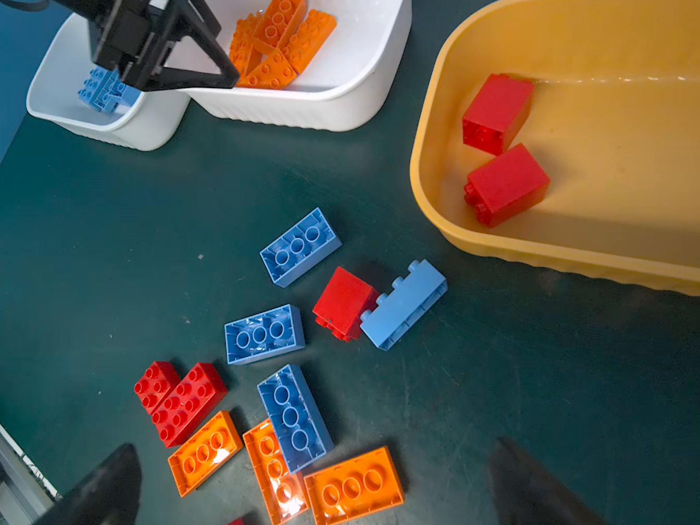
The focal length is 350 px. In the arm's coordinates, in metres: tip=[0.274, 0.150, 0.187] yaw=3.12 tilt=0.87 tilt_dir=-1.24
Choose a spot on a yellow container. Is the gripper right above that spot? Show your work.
Yellow container: pixel (669, 163)
Spot straight below the gripper: (398, 432)
Error right in the image ≈ 0.188 m
Error up in the image ≈ 0.159 m
Image right, in the arm's axes = (cos(yaw), sin(yaw)) = (cos(3.12), sin(3.12)) = (-1.000, 0.022)
Image up, in the arm's axes = (-sin(yaw), cos(yaw)) = (-0.022, -1.000)
Move = error right · image right + error up · image up = 0.188 · (-1.000, 0.022) + 0.159 · (-0.022, -1.000) = (-0.191, -0.155) m
Target = tip + move = (0.274, 0.150) + (-0.191, -0.155) = (0.083, -0.005) m
Length of the move = √((-0.191)² + (-0.155)²) = 0.246 m
Lined up (within 0.02 m)? 0.246 ≥ 0.02, so no
